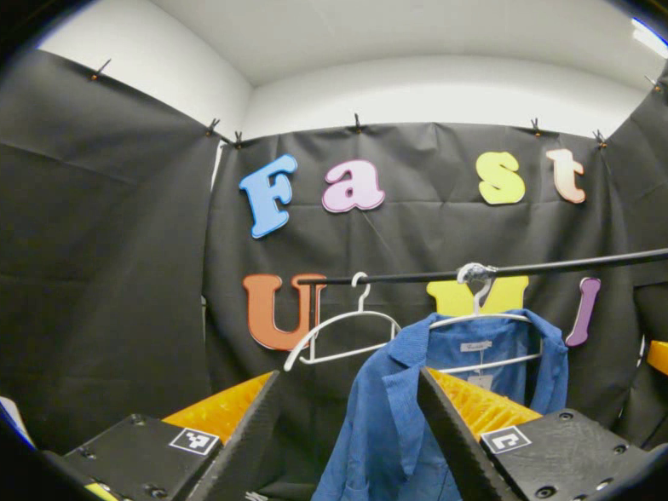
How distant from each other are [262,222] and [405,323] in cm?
66.4

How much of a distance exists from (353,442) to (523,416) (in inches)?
14.80

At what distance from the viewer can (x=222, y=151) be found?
1158mm

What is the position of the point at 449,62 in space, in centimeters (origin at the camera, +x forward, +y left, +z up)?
(155.1, -89.2, 174.7)

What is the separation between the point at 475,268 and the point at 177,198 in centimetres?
100.9

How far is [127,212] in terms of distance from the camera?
70.3 centimetres

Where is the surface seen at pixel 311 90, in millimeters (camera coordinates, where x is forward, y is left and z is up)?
(1911, 215, 1515)

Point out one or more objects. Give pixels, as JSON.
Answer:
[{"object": "empty white hanger", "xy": [342, 336]}]

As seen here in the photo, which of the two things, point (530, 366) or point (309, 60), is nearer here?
point (530, 366)

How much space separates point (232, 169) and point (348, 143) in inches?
20.98

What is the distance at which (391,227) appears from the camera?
905 millimetres

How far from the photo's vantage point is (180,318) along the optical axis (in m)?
0.817

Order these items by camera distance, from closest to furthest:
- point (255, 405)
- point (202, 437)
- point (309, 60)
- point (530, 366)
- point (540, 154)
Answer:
point (202, 437), point (255, 405), point (530, 366), point (540, 154), point (309, 60)

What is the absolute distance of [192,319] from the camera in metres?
0.867

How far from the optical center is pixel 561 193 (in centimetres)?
73.9

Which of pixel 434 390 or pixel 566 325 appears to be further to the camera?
pixel 566 325

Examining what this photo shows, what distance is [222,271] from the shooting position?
0.991 meters

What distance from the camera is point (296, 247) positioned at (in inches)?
38.07
